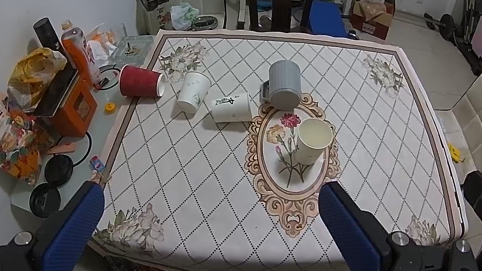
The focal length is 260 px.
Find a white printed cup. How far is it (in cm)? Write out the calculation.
Pixel: (230, 108)
Edge pixels: (211, 112), (250, 106)
Apparent size = √((250 − 211)² + (112 − 106)²) = 39 px
Actual size ≈ 9.2 cm
Distance = focal length × actual size ÷ apparent size = 260 × 9.2 ÷ 39 = 61.3 cm
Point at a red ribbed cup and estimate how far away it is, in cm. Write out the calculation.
Pixel: (140, 81)
Edge pixels: (139, 98), (144, 68)
Apparent size = √((144 − 139)² + (98 − 68)²) = 30 px
Actual size ≈ 8.0 cm
Distance = focal length × actual size ÷ apparent size = 260 × 8.0 ÷ 30 = 69.3 cm
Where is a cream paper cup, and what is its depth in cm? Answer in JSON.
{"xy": [313, 145], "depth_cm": 47.2}
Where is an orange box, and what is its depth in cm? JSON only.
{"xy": [75, 108], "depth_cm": 60.7}
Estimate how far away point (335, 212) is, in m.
0.094
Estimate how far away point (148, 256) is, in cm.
46.3
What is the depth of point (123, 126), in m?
0.654
